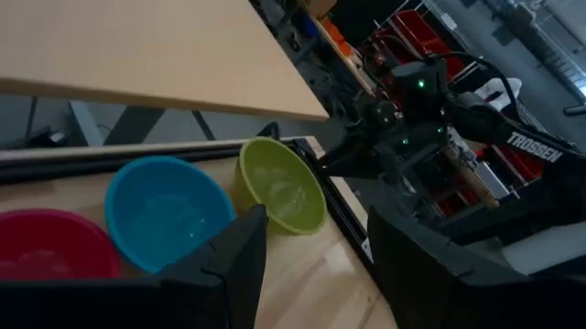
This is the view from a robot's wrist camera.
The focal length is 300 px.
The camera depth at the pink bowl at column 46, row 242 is 25.8 centimeters.
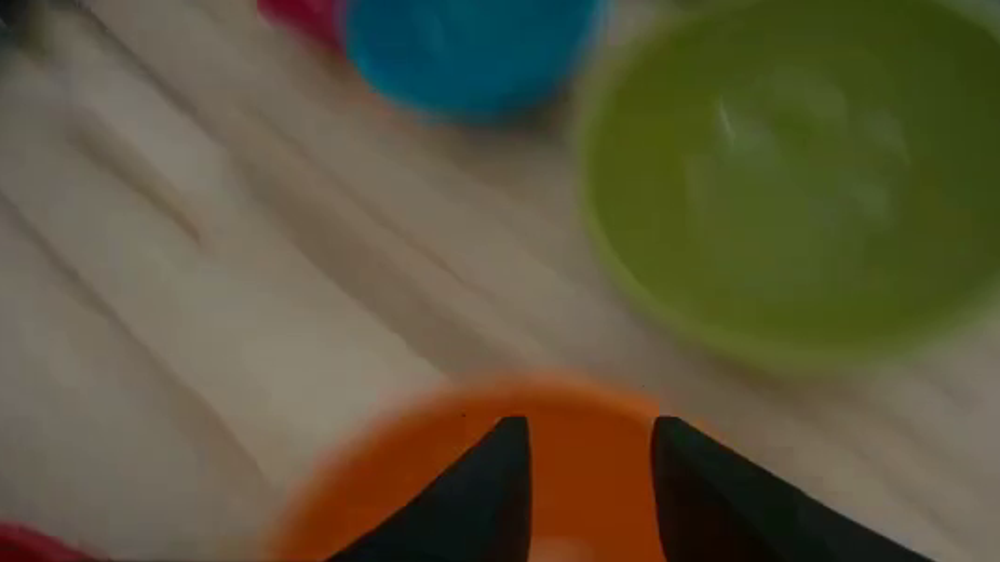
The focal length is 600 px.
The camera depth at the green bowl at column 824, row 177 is 28.6 centimeters.
